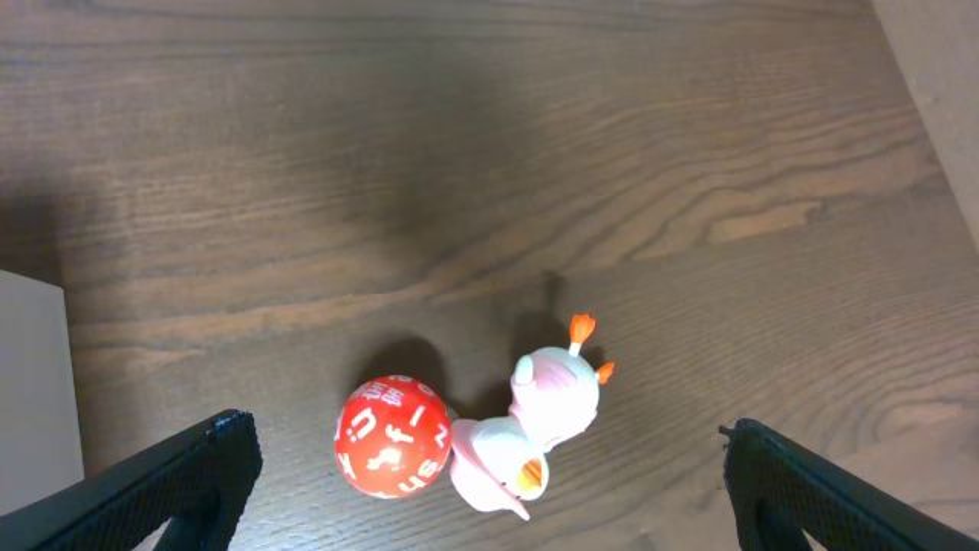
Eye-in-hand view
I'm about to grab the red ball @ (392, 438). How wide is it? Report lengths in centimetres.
Roughly 6.0 cm.
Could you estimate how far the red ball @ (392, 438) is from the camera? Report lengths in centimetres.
I'd estimate 24.6 cm.
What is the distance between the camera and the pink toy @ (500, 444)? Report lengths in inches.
I'd estimate 10.8 in.
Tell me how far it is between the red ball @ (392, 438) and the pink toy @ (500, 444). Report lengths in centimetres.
Around 6.4 cm, point to point.
